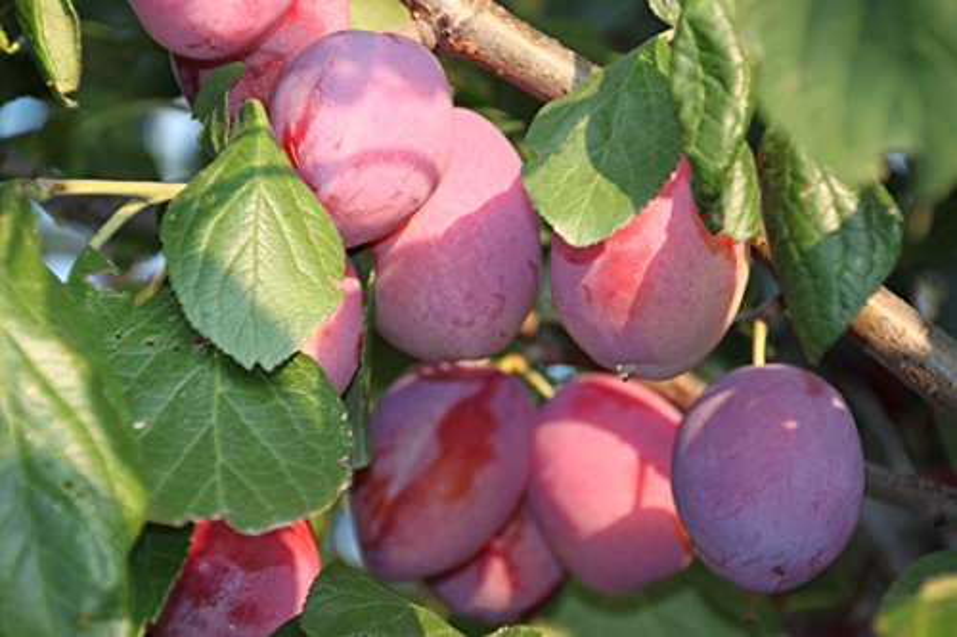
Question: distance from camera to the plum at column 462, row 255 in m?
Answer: 0.501

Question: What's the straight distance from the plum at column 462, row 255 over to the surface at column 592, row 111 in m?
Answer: 0.056

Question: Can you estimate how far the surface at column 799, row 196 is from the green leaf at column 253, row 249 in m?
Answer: 0.103

